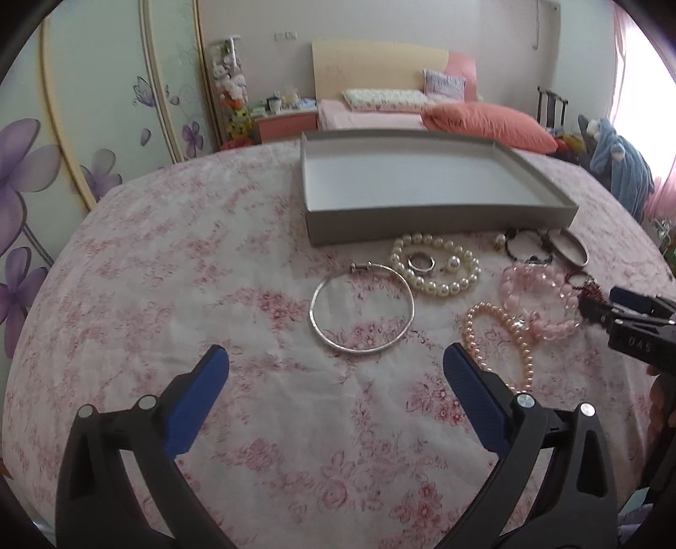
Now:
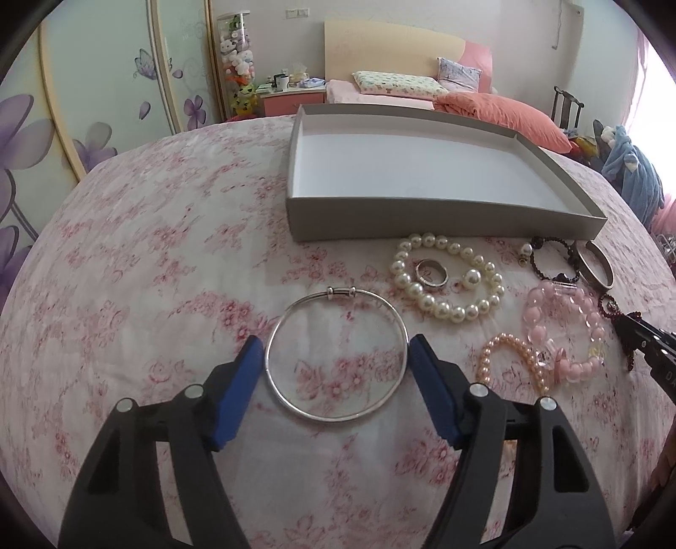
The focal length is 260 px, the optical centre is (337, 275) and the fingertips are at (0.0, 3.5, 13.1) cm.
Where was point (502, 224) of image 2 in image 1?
[481, 220]
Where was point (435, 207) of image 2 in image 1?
[425, 211]
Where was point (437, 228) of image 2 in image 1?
[425, 228]
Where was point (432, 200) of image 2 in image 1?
[422, 206]
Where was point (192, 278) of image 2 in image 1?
[231, 278]
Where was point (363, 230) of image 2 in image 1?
[365, 233]
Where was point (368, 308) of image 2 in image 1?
[374, 290]
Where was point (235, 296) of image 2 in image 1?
[269, 288]
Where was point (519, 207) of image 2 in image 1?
[497, 206]
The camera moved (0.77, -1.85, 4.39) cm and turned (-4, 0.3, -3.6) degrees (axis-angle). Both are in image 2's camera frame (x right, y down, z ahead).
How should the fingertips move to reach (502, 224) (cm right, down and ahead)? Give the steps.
In image 1: (481, 220)
Lens distortion: too large to triangulate
Estimated depth ≈ 16.0 cm
Right of the camera ≈ 12.1 cm
Down from the camera ≈ -3.7 cm
Offset = (right, down, depth) - fingertips = (12.1, -3.7, 16.0) - (0.0, 3.5, 13.1) = (12.1, -7.2, 2.9) cm
Between the fingers? no
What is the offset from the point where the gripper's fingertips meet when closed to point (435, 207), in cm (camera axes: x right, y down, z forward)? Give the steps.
In image 1: (425, 211)
Lens distortion: too large to triangulate
Estimated depth ≈ 14.6 cm
Right of the camera ≈ 6.0 cm
Down from the camera ≈ -4.1 cm
Offset = (right, down, depth) - fingertips = (6.0, -4.1, 14.6) - (0.0, 3.5, 13.1) = (6.0, -7.6, 1.5) cm
Between the fingers? no
